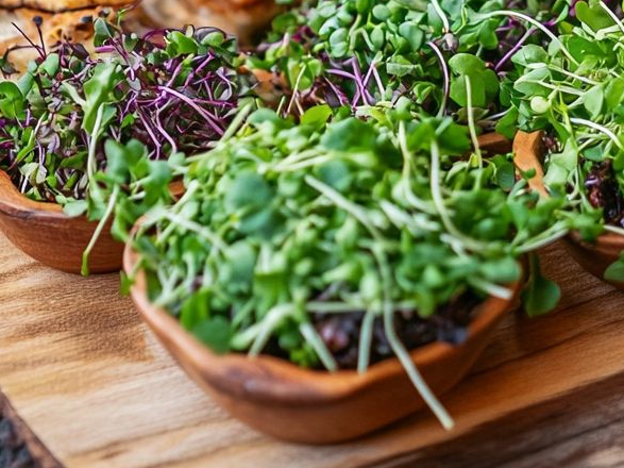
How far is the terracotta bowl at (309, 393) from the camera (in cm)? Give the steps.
Opposite edges: (130, 292), (515, 302)
Actual size ≈ 11.0 cm
Apparent size = √((515 - 130)² + (302 - 292)²) = 385 px
Focal length ≈ 2700 px
Distance from the camera = focal length × actual size / apparent size = 2700 × 11.0 / 385 = 77.1 cm
